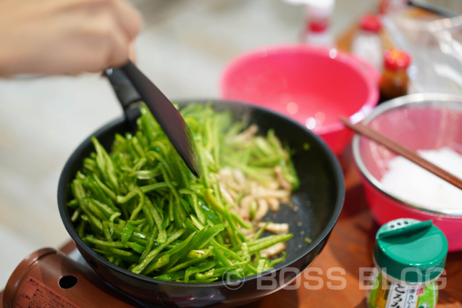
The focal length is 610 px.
real length of the pink plastic bowl at 305,87? Measure in inches. Number only.
Answer: 8.0
width of the condiment bottle at 369,41? Measure in inches. Number only.
Answer: 1.6
What distance separates the condiment bottle at 369,41 from the camera? Measure in inches. Number only.
Answer: 33.5
